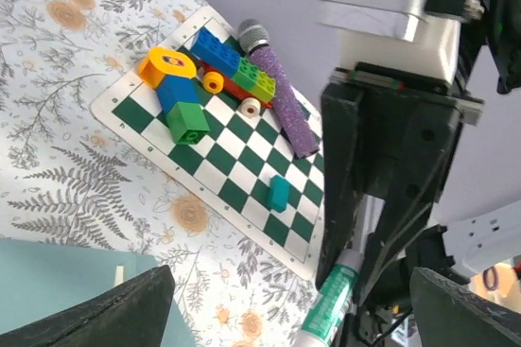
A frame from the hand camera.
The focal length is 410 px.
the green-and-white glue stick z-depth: 9.1 inches.
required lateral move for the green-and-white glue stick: Right.
